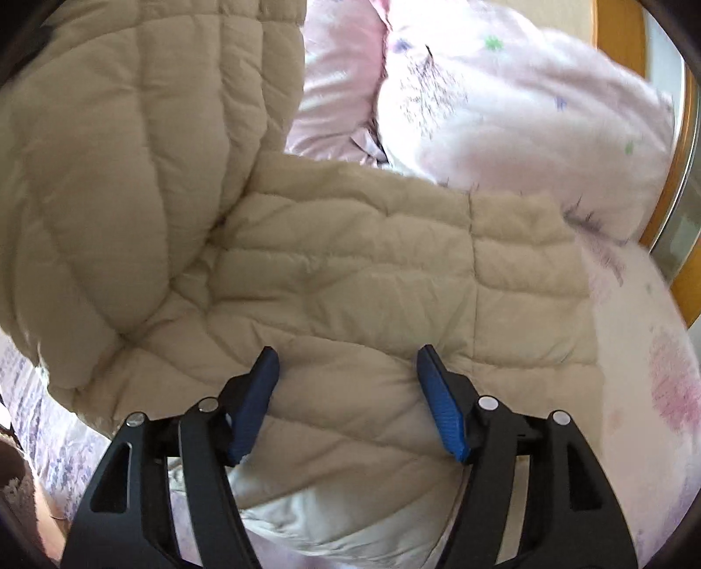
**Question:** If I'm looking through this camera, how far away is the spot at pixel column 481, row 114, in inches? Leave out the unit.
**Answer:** 10.4

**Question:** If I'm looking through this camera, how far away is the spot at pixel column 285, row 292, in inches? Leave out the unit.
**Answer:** 5.2

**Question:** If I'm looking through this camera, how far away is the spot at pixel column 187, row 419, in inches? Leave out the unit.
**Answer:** 2.4

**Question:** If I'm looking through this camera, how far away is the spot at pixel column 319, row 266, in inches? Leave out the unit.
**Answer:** 5.3

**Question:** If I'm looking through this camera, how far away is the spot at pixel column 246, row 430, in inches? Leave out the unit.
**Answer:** 2.8

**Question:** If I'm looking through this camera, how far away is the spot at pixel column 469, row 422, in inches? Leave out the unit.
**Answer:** 2.7

